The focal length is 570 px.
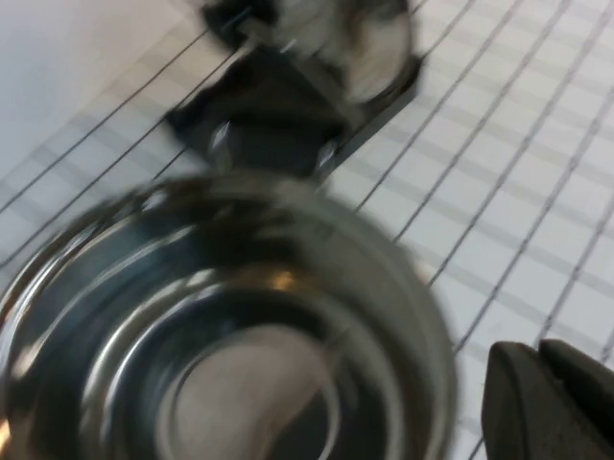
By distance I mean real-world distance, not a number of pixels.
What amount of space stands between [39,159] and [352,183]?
275 millimetres

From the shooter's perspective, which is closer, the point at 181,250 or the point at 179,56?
the point at 181,250

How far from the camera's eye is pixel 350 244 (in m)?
0.33

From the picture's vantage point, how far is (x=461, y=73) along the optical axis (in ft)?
1.74

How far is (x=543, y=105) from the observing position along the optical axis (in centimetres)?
50.5

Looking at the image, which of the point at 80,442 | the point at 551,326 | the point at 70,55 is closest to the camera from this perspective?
the point at 80,442

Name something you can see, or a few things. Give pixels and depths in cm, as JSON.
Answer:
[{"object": "steel pot", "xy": [221, 335], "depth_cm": 40.4}]

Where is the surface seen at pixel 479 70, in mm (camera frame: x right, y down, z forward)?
(157, -149, 531)

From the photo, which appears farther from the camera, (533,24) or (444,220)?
(533,24)

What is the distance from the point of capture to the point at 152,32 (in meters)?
0.57

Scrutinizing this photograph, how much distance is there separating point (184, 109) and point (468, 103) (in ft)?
0.82

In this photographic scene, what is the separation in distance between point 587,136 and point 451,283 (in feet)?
0.60

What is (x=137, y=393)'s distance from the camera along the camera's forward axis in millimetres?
381

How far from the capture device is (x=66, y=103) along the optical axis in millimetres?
520

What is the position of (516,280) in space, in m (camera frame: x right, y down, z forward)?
(0.153, 0.035, 0.424)

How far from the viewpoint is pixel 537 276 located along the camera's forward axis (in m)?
0.42

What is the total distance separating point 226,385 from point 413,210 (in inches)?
7.79

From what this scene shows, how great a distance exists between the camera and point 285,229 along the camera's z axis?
1.165 ft
